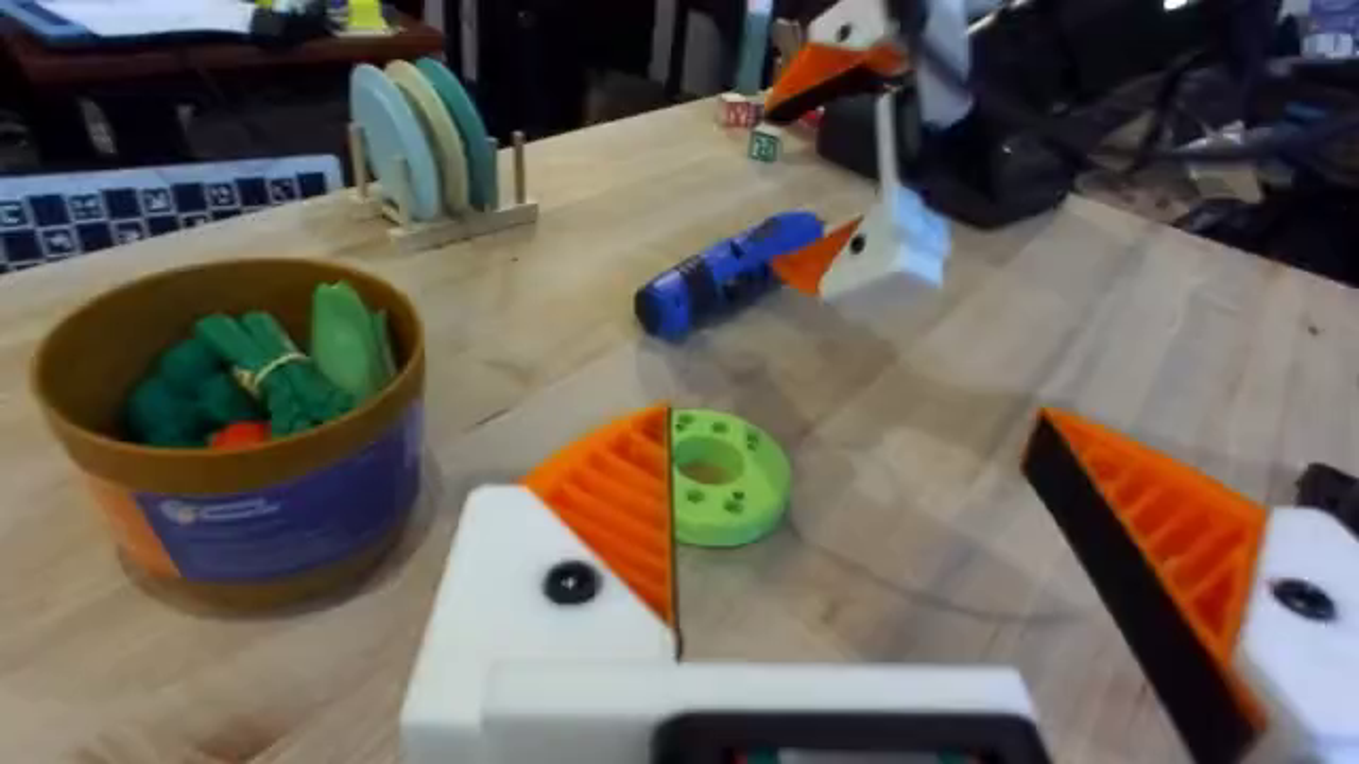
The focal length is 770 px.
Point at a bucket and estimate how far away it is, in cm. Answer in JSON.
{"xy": [257, 527], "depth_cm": 28.1}
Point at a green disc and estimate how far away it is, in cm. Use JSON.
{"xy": [729, 463], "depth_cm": 41.5}
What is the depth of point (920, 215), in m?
0.374
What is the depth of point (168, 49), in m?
1.218
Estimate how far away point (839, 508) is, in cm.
41.5
